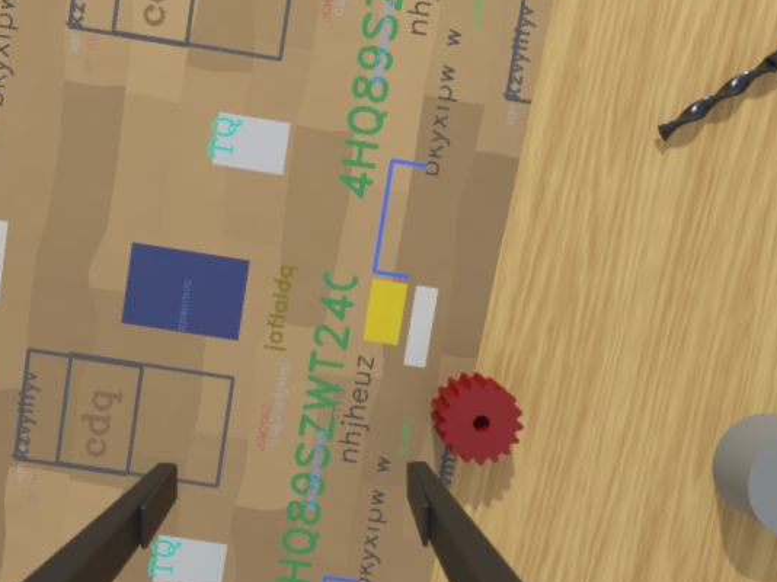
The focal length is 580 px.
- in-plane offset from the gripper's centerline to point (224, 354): 32 millimeters to the left, 22 millimeters up
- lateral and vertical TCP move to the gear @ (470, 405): 64 millimeters to the right, 5 millimeters up
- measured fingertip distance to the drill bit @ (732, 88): 223 millimeters
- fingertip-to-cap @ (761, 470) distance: 185 millimeters
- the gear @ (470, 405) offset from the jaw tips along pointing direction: 59 millimeters
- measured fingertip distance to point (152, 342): 102 millimeters
